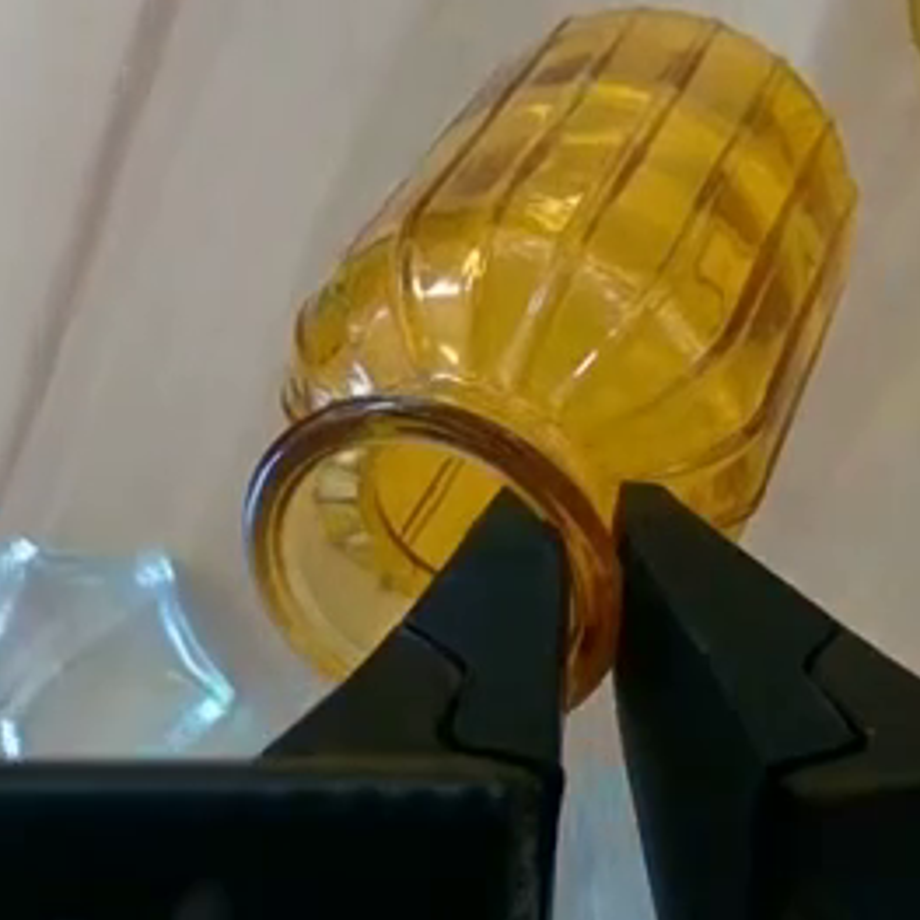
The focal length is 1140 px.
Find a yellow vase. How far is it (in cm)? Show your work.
Position in the image: (568, 313)
Edge pixels: (376, 220), (740, 521)
Apparent size = sqrt((740 - 376)^2 + (521 - 220)^2) = 472 px
True size ≈ 5.3 cm
Depth = focal length * true size / apparent size = 1140 * 5.3 / 472 = 12.8 cm
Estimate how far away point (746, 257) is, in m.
0.135
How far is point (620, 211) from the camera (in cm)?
12.7
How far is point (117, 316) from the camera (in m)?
0.244
